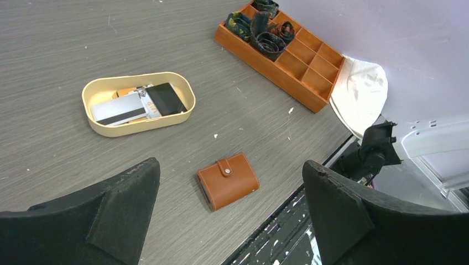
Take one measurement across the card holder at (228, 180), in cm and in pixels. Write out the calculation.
True span ≈ 7.9 cm
Edges: (217, 160), (237, 199)
Span in pixels = √((237 − 217)² + (199 − 160)²) = 44 px
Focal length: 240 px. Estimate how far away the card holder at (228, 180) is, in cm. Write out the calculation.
Depth = focal length × true span / span in pixels = 240 × 7.9 / 44 = 43.1 cm
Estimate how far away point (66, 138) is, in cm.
38.6
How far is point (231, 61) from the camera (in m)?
0.63
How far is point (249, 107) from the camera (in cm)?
57.0
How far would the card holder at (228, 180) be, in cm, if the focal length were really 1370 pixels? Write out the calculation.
Depth = focal length × true span / span in pixels = 1370 × 7.9 / 44 = 246.0 cm
